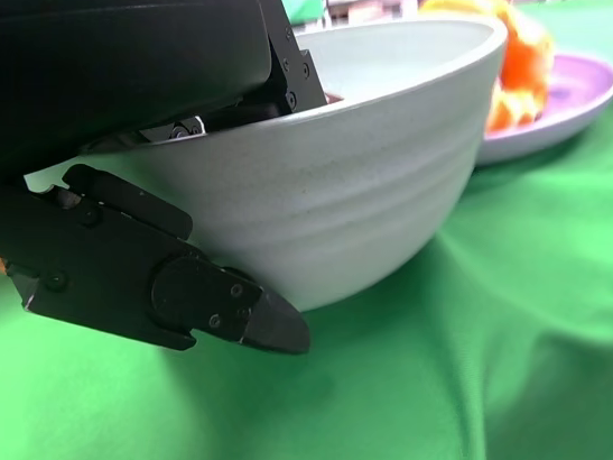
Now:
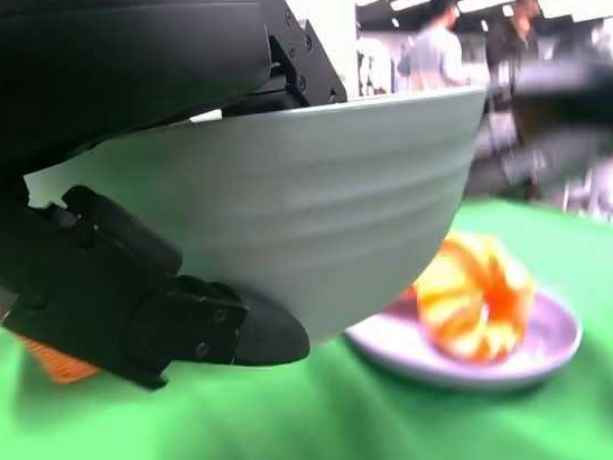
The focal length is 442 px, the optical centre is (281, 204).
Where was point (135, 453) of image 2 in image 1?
hidden
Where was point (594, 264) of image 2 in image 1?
[610, 27]
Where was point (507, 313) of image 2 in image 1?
[524, 76]
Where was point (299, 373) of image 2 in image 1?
hidden
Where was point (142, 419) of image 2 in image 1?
hidden
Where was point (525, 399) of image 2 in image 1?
[563, 157]
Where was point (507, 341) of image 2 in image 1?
[528, 108]
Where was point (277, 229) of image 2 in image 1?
moved
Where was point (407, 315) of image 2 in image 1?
hidden
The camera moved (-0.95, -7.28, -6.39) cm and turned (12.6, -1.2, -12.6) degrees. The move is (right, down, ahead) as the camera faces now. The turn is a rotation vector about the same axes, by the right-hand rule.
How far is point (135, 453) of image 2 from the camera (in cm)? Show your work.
Match in image 1: hidden, so can't triangulate
Depth by eye ≈ 27.4 cm
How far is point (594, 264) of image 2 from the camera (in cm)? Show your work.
Match in image 1: (610, 27)
Lens distortion: too large to triangulate
Depth by eye ≈ 50.8 cm
